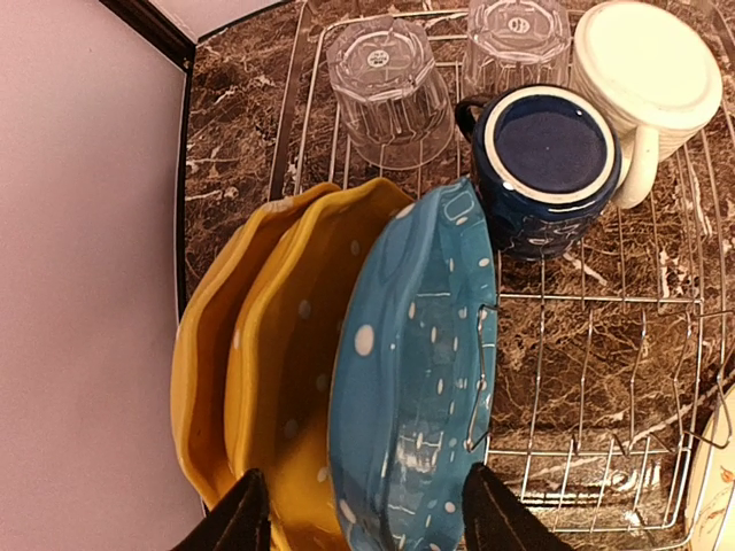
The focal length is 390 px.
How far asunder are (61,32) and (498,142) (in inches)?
16.80

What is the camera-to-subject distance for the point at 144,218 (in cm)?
38.8

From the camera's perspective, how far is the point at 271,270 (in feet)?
0.449

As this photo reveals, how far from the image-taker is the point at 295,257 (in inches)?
5.59

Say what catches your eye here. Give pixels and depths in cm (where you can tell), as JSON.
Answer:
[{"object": "blue dotted plate", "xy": [419, 379]}, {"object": "dish rack", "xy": [597, 390], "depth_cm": 24.8}]

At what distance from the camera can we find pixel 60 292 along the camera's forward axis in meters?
0.273

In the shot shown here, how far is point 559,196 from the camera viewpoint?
0.171 meters

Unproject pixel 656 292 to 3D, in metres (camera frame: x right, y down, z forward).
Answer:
(0.230, 0.012, 0.243)

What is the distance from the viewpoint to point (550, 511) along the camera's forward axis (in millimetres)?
242

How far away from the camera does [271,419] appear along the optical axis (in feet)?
0.448

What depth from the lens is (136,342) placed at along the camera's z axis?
351mm

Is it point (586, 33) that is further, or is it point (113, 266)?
point (113, 266)

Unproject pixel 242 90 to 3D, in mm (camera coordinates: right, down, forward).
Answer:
(-125, -203, 383)

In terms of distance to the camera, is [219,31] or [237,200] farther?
[219,31]

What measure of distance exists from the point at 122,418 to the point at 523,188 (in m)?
0.375

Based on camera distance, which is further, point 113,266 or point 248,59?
point 248,59

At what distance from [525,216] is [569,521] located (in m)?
0.240

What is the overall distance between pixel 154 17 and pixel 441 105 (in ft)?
1.322
